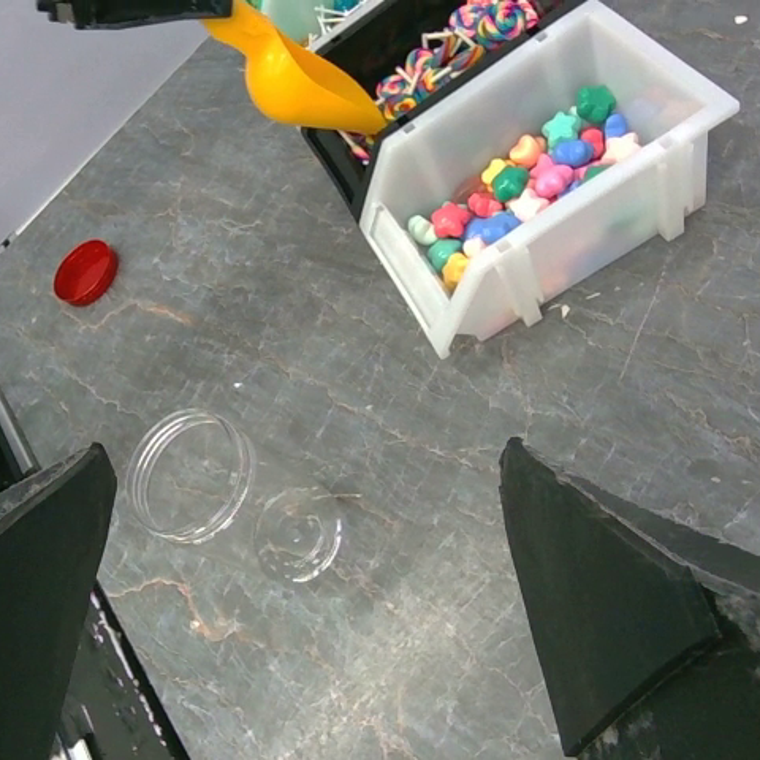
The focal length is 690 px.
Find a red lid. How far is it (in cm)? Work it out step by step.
Position in the image: (86, 269)
Edges: (67, 302), (106, 243)
Size in the image = sqrt((106 - 67)^2 + (302 - 243)^2) = 71 px
Physical size: about 6.3 cm
Distance from the camera = focal length * physical size / size in the image = 690 * 6.3 / 71 = 61.2 cm
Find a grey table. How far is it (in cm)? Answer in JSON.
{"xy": [752, 398], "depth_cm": 33.0}
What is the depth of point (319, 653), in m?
0.373
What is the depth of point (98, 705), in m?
0.420
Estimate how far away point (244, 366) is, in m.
0.488
